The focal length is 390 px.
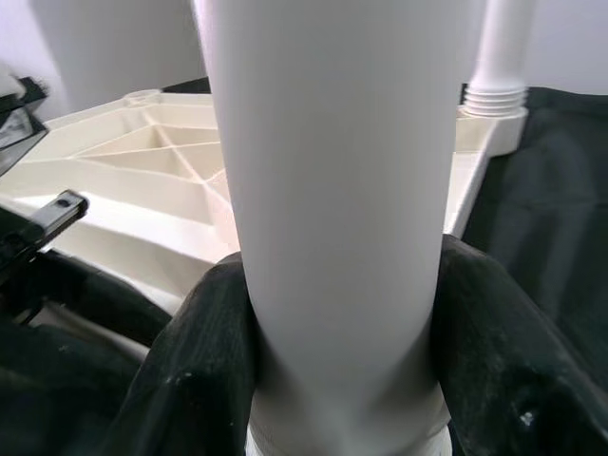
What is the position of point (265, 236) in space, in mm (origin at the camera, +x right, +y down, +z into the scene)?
(-6, 2, 59)

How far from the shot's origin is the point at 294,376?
0.220ft

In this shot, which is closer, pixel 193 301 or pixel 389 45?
pixel 389 45

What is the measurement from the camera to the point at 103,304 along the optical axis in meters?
0.154

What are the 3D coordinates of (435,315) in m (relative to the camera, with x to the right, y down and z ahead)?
(0.024, 0.017, 0.070)

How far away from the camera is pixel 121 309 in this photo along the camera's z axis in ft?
0.504

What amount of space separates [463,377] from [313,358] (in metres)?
0.024

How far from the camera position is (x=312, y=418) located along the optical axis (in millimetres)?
70

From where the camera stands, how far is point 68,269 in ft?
0.508

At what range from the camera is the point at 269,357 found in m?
0.069

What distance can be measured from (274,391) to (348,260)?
3.2cm

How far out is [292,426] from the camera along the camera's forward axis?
73mm

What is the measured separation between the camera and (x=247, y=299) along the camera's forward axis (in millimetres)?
68

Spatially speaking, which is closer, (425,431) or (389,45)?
(389,45)

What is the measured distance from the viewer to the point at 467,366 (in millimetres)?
61

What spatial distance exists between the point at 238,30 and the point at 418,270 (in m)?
0.044

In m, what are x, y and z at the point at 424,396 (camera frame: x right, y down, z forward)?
(0.022, 0.032, 0.071)

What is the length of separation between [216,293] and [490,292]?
0.154 ft

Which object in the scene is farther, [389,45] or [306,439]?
[306,439]

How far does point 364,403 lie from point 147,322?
11.4 centimetres
